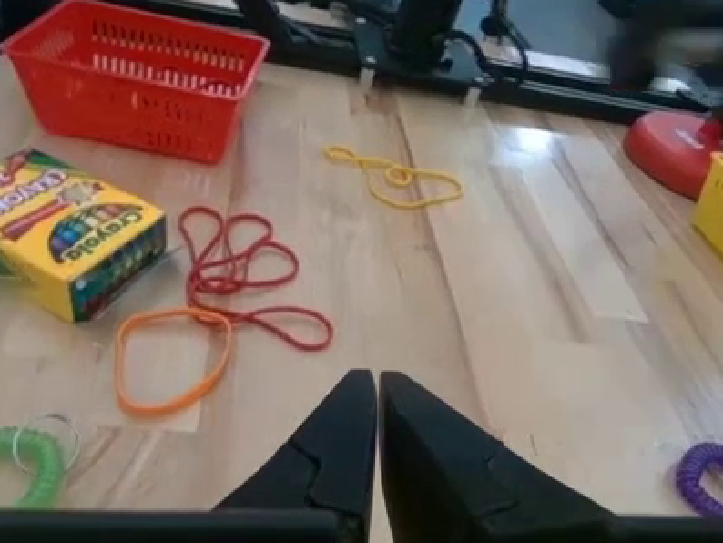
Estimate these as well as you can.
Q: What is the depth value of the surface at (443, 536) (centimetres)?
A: approximately 6.5 cm
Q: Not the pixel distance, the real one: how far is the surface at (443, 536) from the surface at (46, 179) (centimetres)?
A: approximately 31.4 cm
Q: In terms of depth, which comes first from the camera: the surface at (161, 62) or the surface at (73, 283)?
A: the surface at (73, 283)
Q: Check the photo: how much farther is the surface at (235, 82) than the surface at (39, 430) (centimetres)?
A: approximately 23.3 cm
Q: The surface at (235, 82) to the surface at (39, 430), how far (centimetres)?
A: approximately 31.7 cm
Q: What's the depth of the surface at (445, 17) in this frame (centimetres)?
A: approximately 55.9 cm
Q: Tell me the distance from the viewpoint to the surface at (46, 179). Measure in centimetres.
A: approximately 31.0 cm
